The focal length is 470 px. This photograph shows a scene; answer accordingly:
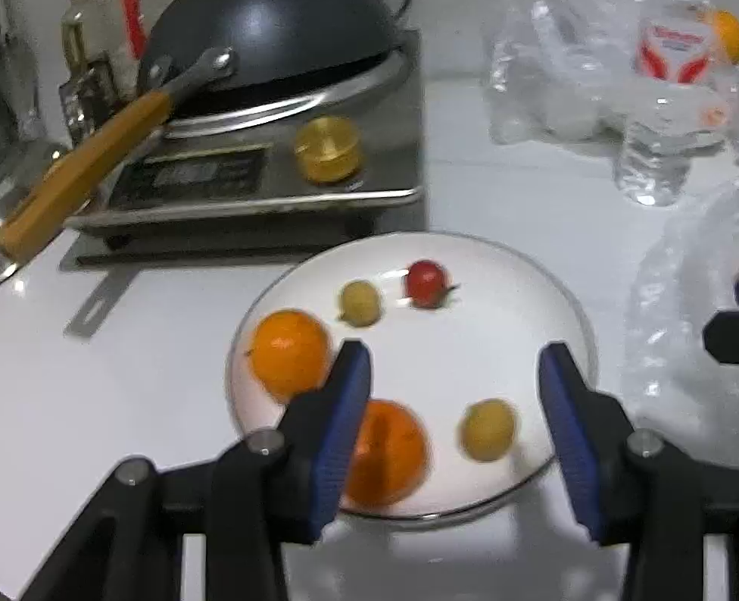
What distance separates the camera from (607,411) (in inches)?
3.34

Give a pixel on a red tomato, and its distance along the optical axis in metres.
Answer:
[428,283], 0.255 metres

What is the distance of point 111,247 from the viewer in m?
0.366

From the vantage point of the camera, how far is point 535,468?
166mm

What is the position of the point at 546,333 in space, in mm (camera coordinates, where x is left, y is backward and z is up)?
(-92, -230, -19)

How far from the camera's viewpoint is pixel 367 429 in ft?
0.555

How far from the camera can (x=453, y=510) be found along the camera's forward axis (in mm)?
159

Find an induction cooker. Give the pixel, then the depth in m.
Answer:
(333, 174), 0.263 m

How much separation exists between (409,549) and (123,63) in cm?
65.2

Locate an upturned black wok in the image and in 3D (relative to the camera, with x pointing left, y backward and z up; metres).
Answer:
[272,23], at (0.093, -0.346, 0.234)

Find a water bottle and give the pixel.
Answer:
[670,76]

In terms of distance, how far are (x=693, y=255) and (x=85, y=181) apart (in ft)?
1.280

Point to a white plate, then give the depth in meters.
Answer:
(492, 349), 0.241 meters

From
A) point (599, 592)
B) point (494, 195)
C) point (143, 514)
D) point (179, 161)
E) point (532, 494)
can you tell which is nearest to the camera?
point (143, 514)

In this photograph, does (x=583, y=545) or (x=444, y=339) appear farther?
(x=444, y=339)

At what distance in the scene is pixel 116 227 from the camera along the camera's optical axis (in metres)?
0.331

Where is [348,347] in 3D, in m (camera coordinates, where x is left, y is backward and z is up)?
(0.005, -0.119, -0.012)

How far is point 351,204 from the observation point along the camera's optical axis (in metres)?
0.269

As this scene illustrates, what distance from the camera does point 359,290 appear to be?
0.836ft

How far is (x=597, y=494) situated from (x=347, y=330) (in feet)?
0.660

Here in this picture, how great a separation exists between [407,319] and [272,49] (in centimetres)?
25.8

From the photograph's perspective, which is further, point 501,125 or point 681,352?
point 501,125
